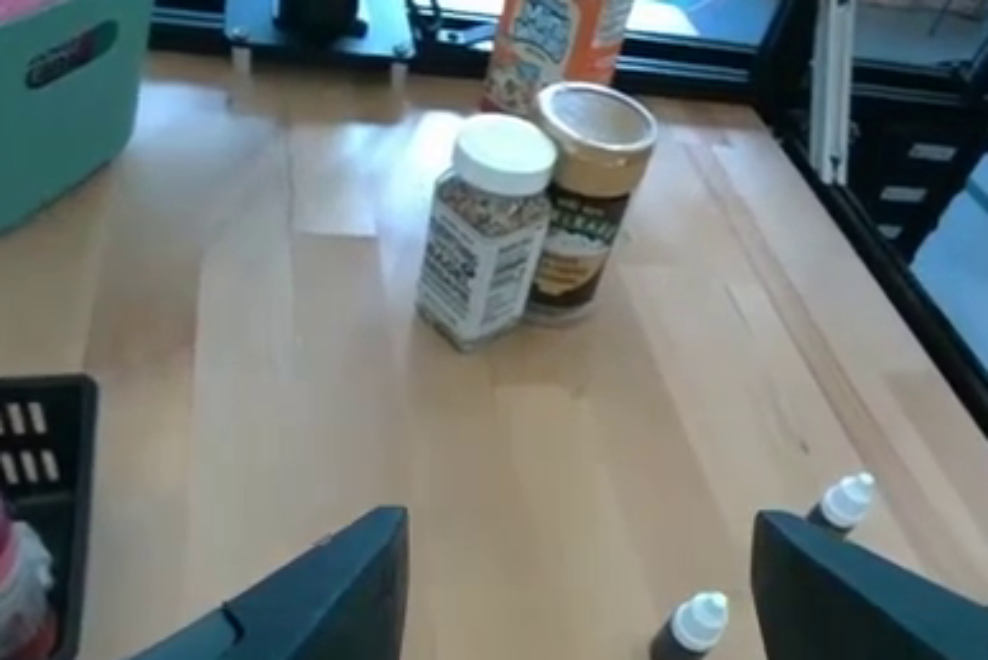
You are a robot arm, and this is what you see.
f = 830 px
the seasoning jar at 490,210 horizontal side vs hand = left
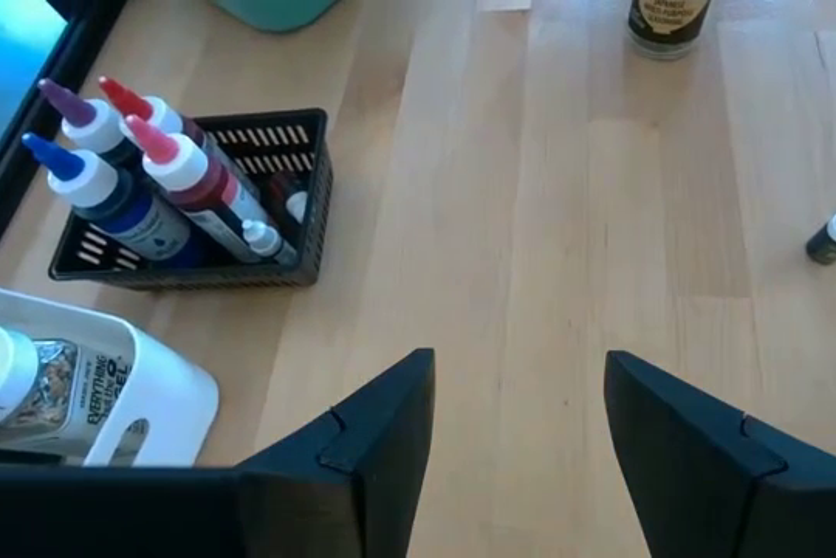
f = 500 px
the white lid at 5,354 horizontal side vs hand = left
